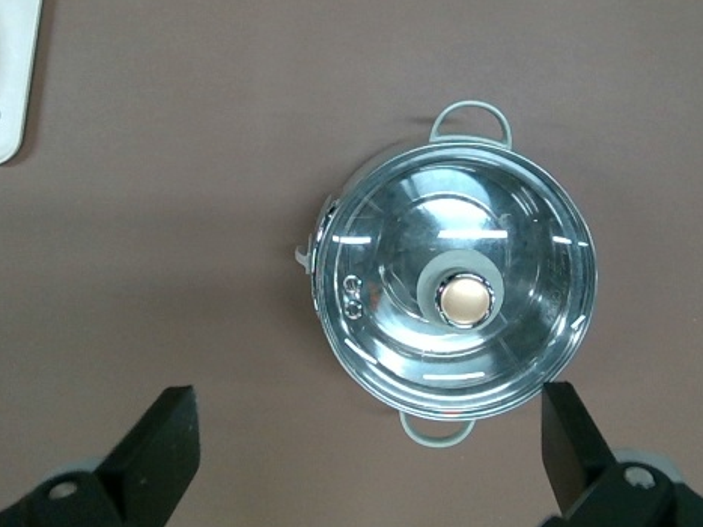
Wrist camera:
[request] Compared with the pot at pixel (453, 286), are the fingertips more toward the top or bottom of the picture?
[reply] Bottom
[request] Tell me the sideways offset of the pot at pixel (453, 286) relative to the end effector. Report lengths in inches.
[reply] Right by 1.9in
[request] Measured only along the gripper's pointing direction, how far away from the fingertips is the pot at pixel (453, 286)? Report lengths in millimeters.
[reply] 279mm
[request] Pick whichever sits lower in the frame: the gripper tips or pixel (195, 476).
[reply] Pixel (195, 476)
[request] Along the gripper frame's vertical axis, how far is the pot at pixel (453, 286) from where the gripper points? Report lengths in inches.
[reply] Down by 2.1in
